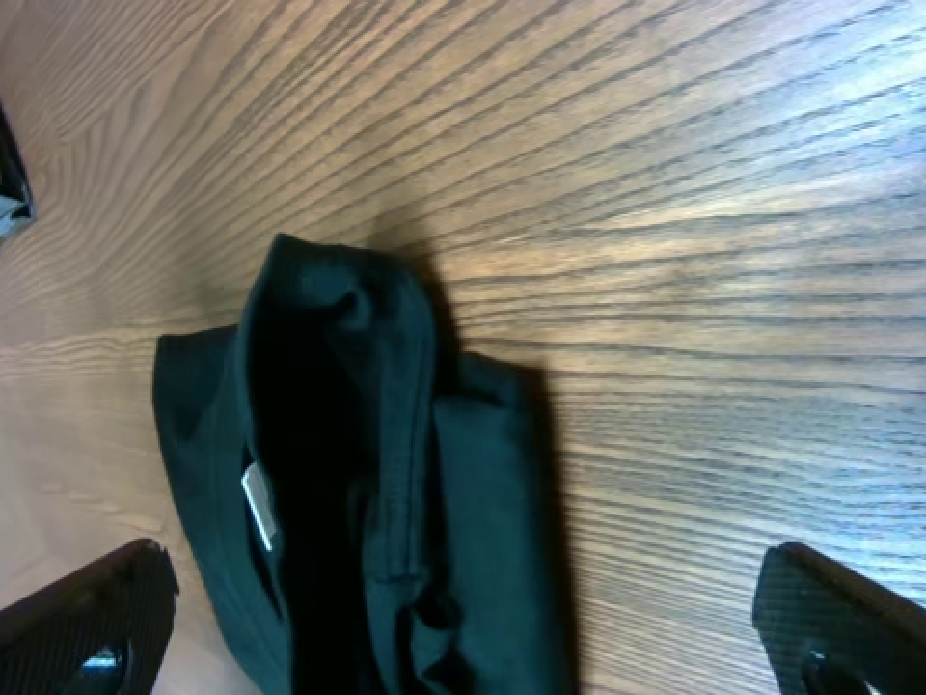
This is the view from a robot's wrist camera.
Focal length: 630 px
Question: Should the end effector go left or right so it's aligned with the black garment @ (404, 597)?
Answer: Left

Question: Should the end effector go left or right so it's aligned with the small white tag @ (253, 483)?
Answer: Left

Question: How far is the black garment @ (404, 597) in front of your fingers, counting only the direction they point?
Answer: 9.4 cm

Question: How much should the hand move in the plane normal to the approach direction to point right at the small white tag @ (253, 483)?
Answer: 7.1 cm to the left and 5.8 cm down

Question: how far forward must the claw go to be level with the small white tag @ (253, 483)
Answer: 9.9 cm

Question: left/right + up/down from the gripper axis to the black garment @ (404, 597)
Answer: 2.2 cm to the left and 10.4 cm down

